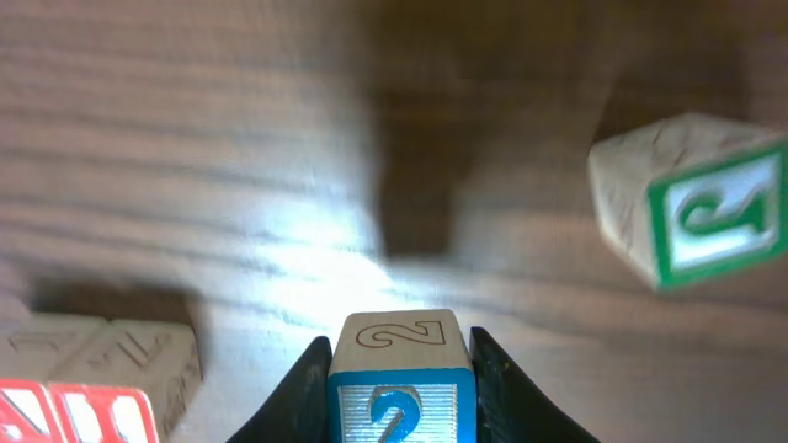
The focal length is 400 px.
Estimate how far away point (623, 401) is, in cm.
15.5
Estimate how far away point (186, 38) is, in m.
0.106
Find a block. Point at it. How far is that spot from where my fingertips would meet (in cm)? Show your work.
Where the fingertips would meet: at (389, 366), depth ≈ 9.5 cm
Block: at (400, 373), depth ≈ 7.6 cm
Ahead = object depth - fingertip depth = 7.6 - 9.5 = -1.9 cm
Right of the fingertips ≈ 0.2 cm
Down from the fingertips ≈ -0.6 cm
Distance = sqrt(ahead^2 + right^2 + down^2) = sqrt((-1.9)^2 + 0.2^2 + (-0.6)^2) = 2.0 cm
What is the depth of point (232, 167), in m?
0.121
